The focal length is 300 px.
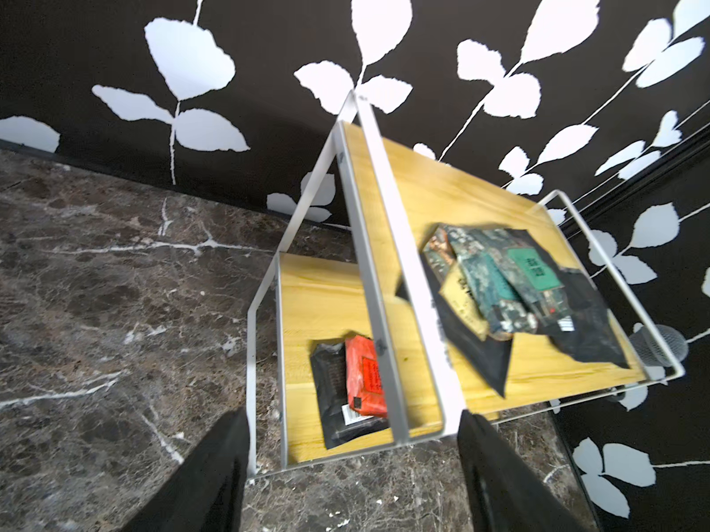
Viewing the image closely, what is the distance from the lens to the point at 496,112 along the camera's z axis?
499 mm

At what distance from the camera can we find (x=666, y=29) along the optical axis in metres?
0.418

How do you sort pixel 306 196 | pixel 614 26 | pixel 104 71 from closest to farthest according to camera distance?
pixel 306 196
pixel 104 71
pixel 614 26

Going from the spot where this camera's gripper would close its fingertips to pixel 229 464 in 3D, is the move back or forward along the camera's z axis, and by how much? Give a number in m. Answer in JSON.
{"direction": "back", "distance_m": 0.023}

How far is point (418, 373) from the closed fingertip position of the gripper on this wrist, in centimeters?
5.1

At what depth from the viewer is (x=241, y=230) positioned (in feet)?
1.748

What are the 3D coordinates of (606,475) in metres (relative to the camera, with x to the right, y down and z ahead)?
(0.569, 0.442, 0.664)

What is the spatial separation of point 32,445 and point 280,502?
0.833 ft

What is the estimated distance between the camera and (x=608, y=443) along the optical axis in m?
0.668

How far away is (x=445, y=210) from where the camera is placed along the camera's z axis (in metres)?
0.234

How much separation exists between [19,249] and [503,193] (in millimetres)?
566

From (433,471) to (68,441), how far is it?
473mm

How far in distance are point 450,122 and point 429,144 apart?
0.049 m

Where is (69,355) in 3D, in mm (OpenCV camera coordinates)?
(-317, 93, 346)

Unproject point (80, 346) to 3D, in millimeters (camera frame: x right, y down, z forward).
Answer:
(-312, 86, 354)

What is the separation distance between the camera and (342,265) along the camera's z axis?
15.24 inches

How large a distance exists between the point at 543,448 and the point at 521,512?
2.462 feet

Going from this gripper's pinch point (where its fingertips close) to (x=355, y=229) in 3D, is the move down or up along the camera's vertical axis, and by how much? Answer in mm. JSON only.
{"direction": "up", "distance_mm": 69}

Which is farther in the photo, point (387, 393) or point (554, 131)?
point (554, 131)

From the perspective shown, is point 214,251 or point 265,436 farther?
point 214,251

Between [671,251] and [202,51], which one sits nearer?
[202,51]

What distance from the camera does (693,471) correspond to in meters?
0.554

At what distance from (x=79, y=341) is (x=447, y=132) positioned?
59.2cm

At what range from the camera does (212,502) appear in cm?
6.4

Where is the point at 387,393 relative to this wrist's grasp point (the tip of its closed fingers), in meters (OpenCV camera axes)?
(0.011, 0.006, 0.041)

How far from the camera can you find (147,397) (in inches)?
14.19

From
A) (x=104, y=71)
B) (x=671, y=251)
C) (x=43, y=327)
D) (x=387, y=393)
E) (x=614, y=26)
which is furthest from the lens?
(x=671, y=251)
